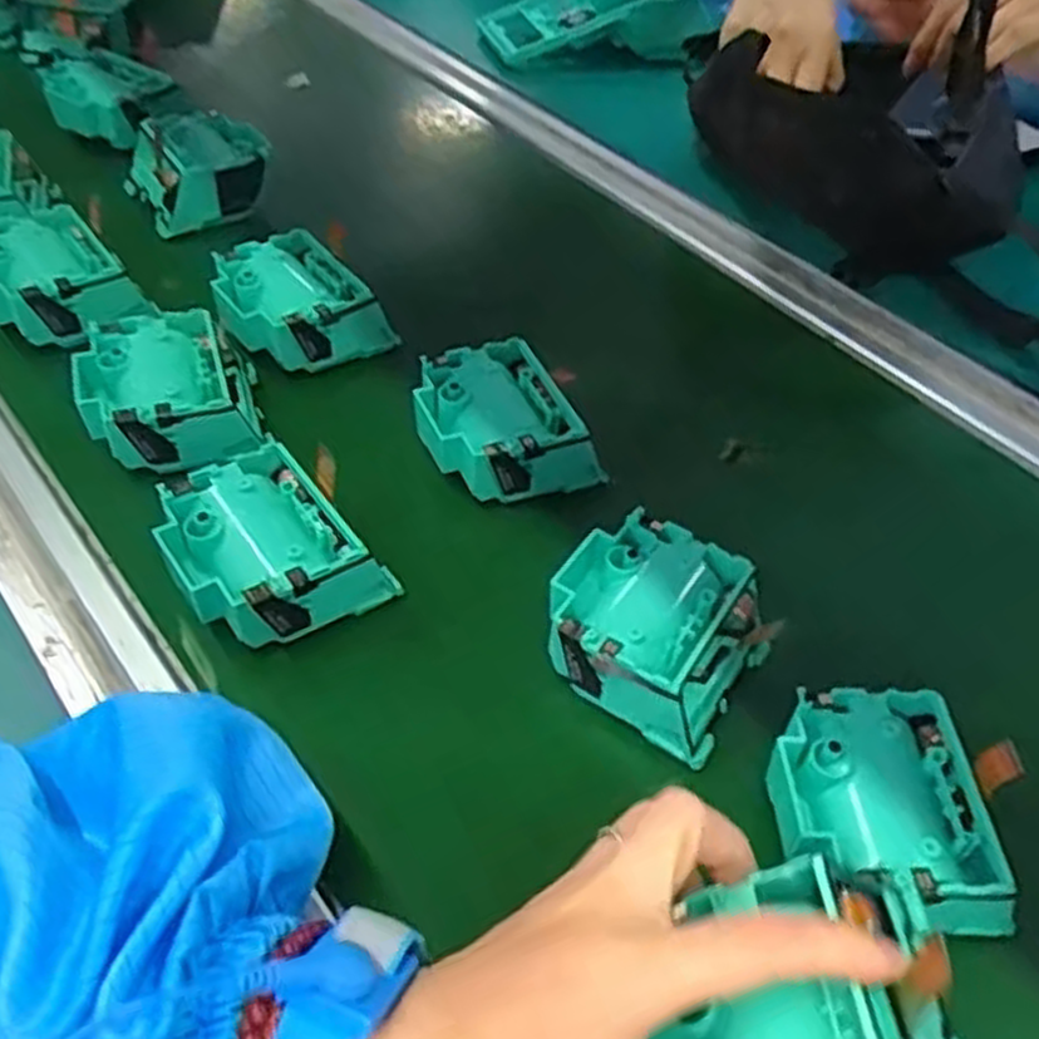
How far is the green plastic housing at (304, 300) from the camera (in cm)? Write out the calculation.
Edge pixels: (225, 327), (369, 288)
Actual span: about 8.0 cm
Apparent span = sqrt((369 - 225)^2 + (327 - 288)^2) = 149 px
Focal length: about 970 px
Depth = focal length * actual span / apparent span = 970 * 8.0 / 149 = 52.1 cm
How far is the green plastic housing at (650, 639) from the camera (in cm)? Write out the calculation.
Edge pixels: (571, 553), (762, 662)
Actual span: about 8.8 cm
Apparent span = sqrt((762 - 571)^2 + (662 - 553)^2) = 220 px
Depth = focal length * actual span / apparent span = 970 * 8.8 / 220 = 38.8 cm
